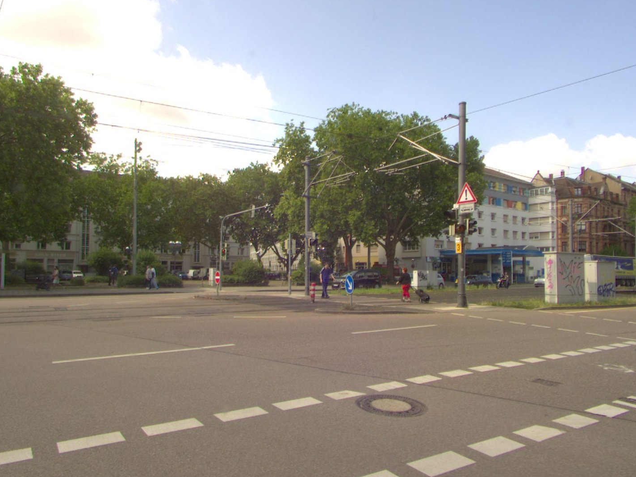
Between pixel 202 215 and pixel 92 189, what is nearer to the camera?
pixel 92 189

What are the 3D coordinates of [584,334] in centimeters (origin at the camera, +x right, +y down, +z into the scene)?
(666, 231, 1139)

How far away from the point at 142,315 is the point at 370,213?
37.6 metres

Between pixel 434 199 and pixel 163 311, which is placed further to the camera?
pixel 434 199

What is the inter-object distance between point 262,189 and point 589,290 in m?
55.5

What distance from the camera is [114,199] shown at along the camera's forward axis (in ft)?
196

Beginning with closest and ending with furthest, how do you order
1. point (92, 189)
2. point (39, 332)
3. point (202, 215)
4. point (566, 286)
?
point (39, 332) → point (566, 286) → point (92, 189) → point (202, 215)

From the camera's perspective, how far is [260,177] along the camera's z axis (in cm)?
6801

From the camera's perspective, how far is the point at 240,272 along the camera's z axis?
40.0m

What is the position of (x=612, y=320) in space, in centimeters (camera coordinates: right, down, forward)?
(955, 256, 1486)

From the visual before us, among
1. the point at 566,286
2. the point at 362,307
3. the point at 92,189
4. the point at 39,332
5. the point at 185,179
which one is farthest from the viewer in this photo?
the point at 185,179

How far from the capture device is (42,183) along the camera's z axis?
94.5 ft

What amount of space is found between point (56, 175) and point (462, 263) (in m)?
64.6

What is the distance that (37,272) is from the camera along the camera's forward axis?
44.9 m

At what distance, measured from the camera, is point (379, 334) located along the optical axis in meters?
10.2

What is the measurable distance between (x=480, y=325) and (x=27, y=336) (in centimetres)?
1100

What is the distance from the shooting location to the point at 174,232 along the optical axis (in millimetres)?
71940

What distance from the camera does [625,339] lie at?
10.8 m

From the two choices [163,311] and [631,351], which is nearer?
[631,351]

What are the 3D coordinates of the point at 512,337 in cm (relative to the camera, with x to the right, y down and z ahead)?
(449, 222, 1041)

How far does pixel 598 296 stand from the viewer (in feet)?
64.9

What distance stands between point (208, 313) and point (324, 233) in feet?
113

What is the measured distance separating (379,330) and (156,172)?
59.8 m
